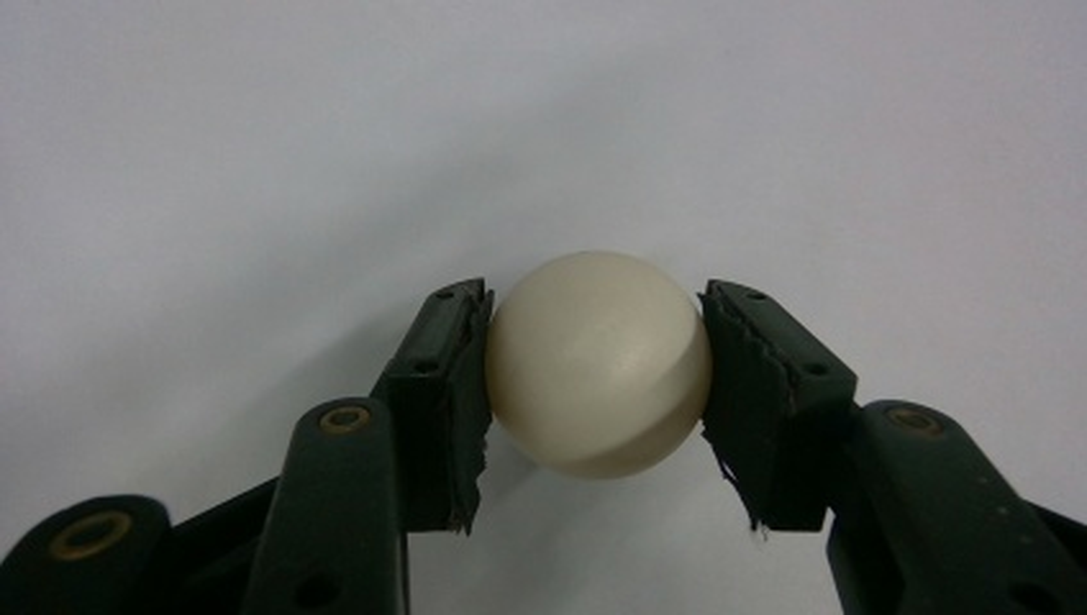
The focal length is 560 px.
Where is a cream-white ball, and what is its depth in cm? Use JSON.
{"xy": [598, 362], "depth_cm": 7.5}
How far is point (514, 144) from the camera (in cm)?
15.6
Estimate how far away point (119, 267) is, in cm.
14.0
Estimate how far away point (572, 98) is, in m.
0.161
